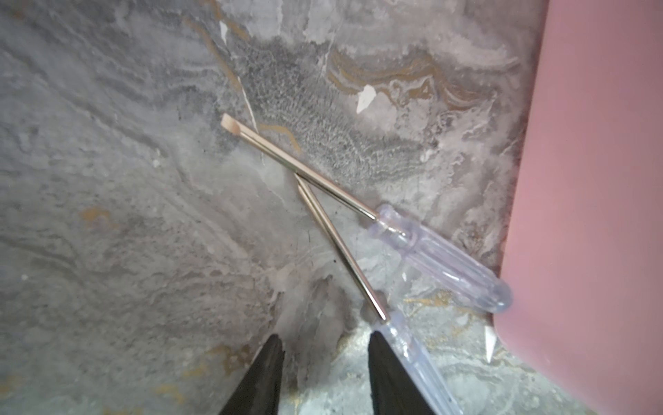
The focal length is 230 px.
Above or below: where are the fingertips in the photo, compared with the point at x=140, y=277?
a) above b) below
b)

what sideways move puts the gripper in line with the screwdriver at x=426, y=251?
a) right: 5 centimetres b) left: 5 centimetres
a)

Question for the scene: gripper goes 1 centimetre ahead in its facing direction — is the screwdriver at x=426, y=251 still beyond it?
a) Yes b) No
a)

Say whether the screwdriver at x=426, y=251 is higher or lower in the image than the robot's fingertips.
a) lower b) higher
b)

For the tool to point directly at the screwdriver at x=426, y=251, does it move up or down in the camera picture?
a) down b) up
b)

